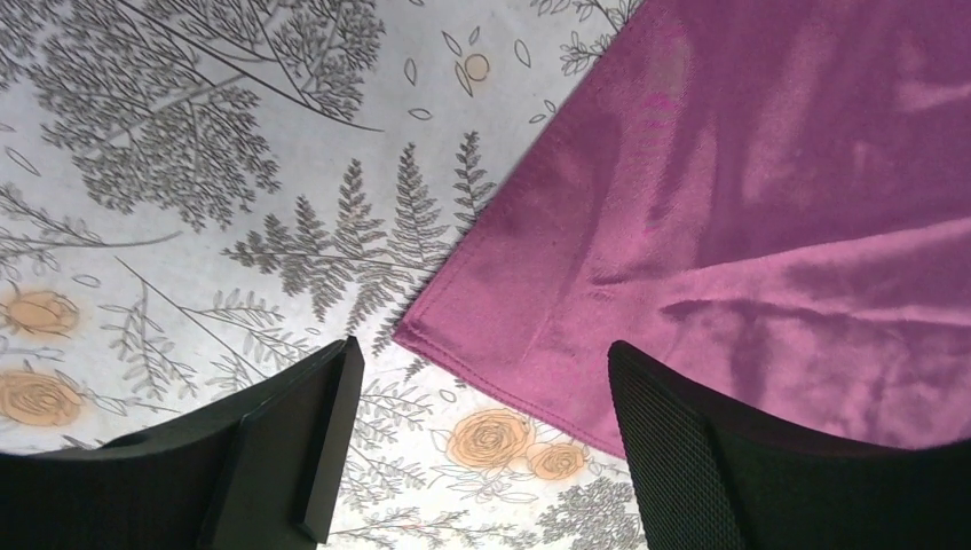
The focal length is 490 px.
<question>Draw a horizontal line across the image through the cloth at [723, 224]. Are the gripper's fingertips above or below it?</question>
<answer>below</answer>
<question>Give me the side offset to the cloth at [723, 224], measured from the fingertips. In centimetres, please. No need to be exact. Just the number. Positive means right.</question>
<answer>+9</answer>
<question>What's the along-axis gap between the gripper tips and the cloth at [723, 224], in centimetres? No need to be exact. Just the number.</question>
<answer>6</answer>
